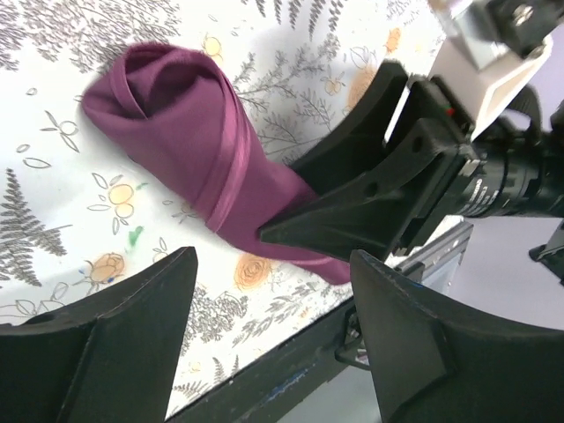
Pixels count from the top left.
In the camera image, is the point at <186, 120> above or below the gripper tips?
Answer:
In the camera image, the point at <186, 120> is above the gripper tips.
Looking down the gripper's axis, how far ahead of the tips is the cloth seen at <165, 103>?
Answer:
I'd say 6.7 cm.
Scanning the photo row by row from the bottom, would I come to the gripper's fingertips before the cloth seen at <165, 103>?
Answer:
Yes.
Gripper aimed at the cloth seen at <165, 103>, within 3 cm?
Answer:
no
